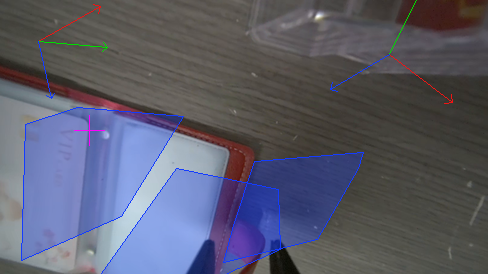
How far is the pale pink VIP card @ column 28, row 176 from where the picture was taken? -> Estimated at 10.9 centimetres.
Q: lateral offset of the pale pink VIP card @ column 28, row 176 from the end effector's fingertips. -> It's 11.4 centimetres to the left.
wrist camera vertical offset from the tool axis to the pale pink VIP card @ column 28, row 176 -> Shift 1.9 centimetres up to line up.
